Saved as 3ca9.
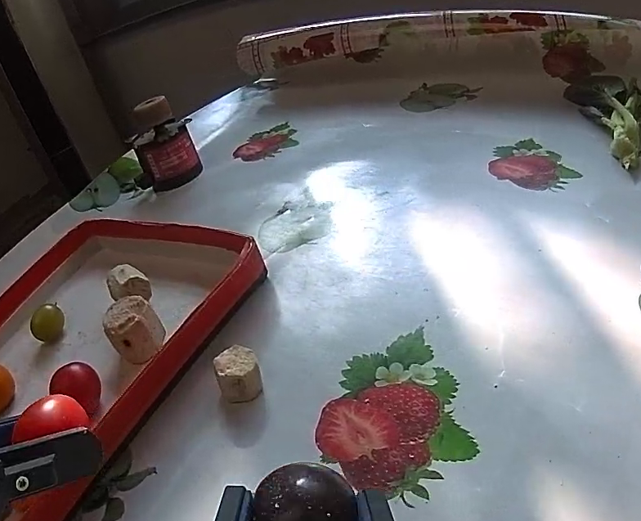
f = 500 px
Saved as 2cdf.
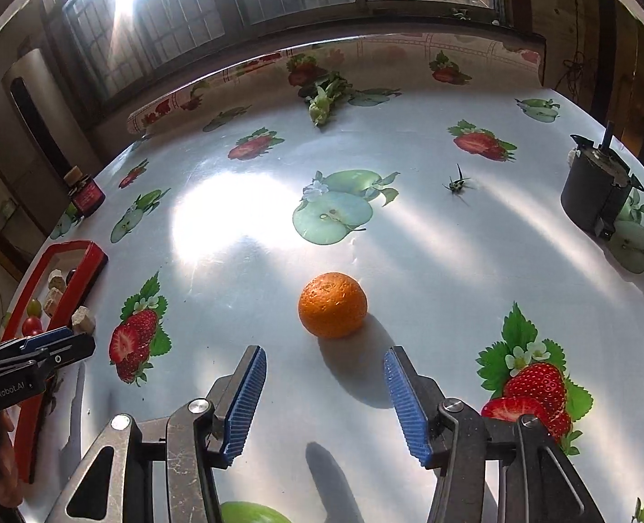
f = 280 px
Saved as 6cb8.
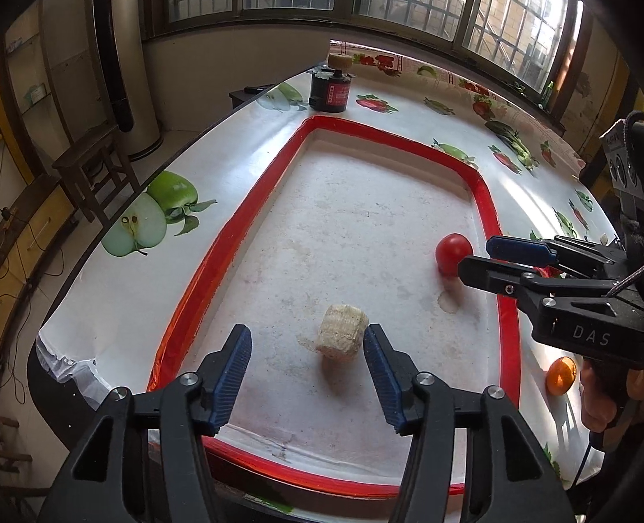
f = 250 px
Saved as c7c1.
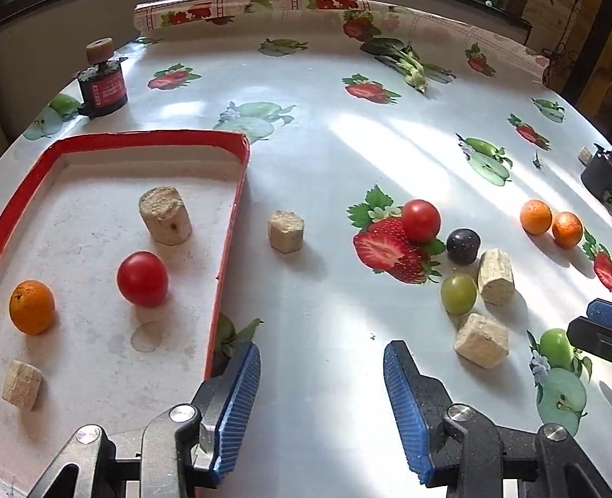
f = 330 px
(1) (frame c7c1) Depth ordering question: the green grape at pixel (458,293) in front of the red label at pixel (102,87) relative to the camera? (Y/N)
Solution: Y.
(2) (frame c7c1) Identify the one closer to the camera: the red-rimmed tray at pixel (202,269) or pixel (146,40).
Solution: The red-rimmed tray at pixel (202,269).
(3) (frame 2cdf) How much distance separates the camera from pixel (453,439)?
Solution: 58 millimetres.
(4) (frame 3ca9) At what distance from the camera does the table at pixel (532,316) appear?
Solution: 251 millimetres.
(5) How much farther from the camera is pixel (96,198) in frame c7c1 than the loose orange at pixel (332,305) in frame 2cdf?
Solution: 112 millimetres.
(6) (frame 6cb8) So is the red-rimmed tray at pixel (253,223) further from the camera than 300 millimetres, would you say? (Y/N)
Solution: N.
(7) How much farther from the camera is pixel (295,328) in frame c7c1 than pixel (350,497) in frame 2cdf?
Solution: 102 millimetres.
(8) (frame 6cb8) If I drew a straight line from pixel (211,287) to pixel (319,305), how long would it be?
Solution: 67 millimetres.
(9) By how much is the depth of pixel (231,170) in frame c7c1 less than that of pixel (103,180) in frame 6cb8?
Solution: 801 millimetres.
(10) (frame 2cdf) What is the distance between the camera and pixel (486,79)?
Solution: 363 millimetres.
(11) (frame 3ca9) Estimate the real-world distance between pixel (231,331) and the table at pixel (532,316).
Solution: 172 millimetres.
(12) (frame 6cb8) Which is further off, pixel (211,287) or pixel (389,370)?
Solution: Pixel (211,287).
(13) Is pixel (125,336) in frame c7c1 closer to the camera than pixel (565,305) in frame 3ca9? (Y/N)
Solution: Y.
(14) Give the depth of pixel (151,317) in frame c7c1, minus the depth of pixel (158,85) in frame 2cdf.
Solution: -994 millimetres.
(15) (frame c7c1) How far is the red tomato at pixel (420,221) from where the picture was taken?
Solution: 229 millimetres.
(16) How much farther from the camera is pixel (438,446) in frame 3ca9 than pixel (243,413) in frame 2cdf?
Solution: 123 millimetres.
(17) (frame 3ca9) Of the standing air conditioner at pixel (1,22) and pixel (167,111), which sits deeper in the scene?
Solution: The standing air conditioner at pixel (1,22).
